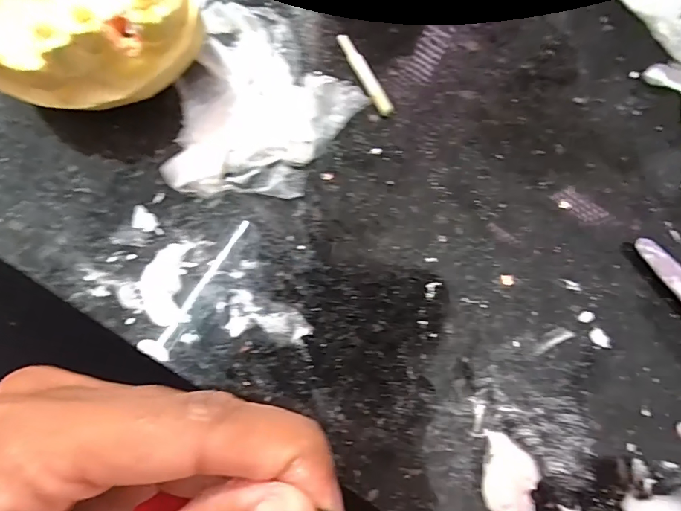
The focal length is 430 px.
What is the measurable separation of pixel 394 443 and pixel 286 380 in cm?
3.2

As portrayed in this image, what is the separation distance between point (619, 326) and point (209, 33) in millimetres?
138

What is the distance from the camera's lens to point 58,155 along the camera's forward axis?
4.42 inches

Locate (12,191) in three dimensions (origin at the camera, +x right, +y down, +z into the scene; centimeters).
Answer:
(-8.5, -1.7, 11.0)

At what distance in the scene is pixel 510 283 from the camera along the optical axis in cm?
12.0

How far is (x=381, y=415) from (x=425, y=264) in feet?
0.136

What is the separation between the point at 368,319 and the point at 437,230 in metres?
0.031

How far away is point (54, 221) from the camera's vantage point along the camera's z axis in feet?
0.362

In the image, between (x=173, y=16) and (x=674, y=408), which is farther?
(x=674, y=408)

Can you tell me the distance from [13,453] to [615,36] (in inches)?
7.38

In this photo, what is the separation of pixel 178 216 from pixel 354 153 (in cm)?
5.1

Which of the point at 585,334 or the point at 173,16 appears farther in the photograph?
the point at 585,334

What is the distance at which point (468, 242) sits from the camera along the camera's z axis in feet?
0.397

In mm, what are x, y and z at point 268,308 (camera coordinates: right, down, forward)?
(-19, 14, 113)

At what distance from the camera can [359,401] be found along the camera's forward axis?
0.113 m

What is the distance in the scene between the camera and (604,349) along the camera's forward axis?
0.121 m

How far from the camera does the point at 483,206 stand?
0.123m

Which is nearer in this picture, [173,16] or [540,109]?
[173,16]

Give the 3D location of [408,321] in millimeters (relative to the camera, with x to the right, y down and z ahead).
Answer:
(18, 18, 117)

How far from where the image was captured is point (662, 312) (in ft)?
0.404

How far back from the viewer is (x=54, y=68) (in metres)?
0.090
